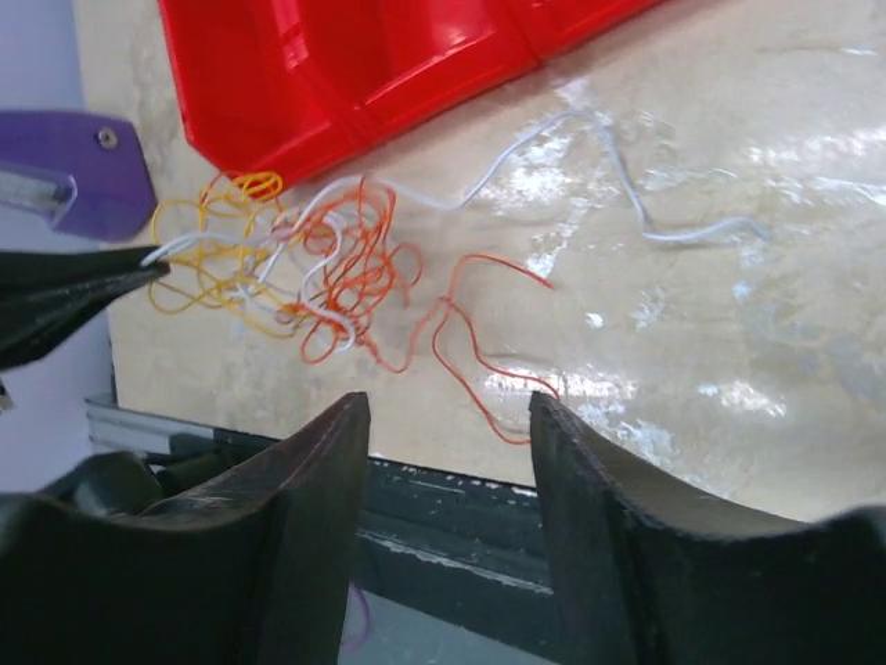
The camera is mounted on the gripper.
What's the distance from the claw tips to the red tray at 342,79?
25.4 cm
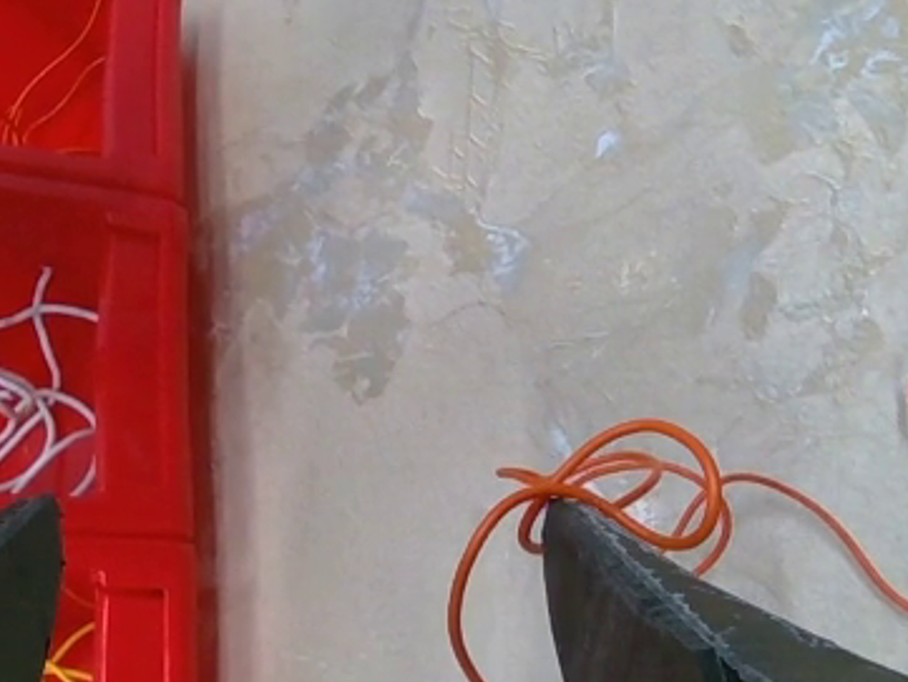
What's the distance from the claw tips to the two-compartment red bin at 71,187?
21.2 cm
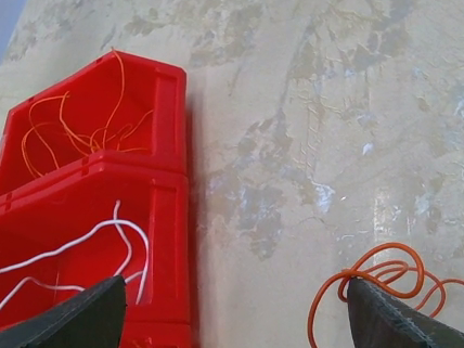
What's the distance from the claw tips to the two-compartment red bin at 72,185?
22.5 cm
